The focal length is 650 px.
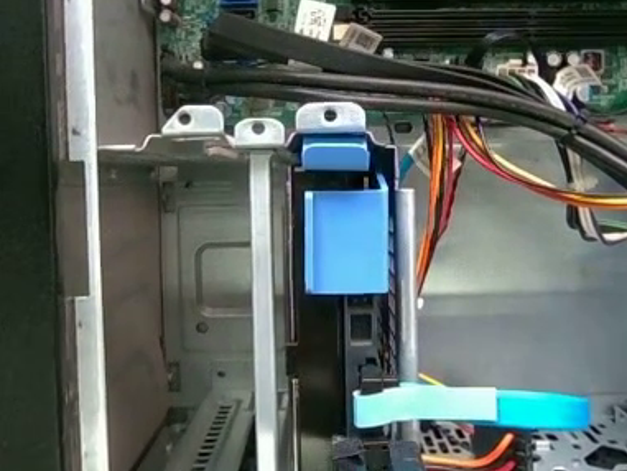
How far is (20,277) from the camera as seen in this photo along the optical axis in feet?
0.487

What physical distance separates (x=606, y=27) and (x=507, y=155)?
2.91 inches

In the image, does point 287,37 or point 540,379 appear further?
point 540,379

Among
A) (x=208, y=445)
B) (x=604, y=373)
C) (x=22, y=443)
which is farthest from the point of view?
(x=604, y=373)

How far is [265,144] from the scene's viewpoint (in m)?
0.161

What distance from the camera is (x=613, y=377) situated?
32.5 centimetres

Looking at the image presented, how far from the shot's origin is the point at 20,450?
0.152 m

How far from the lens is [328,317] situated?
17.0 cm

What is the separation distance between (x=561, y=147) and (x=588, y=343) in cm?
12.2

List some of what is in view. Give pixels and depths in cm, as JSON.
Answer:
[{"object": "disk", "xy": [346, 241], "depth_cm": 16.3}, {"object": "drive cage", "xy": [208, 302], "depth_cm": 32.2}]

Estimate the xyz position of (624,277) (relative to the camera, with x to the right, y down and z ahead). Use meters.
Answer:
(0.157, 0.021, 0.322)

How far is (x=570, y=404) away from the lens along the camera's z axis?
6.51 inches

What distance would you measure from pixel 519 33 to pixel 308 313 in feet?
0.616

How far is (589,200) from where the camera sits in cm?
22.3

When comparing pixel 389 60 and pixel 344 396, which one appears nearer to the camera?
pixel 344 396

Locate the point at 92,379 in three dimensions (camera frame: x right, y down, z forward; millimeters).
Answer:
(-52, 34, 158)

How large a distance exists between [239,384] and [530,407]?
0.620 ft

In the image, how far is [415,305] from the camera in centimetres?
17.8
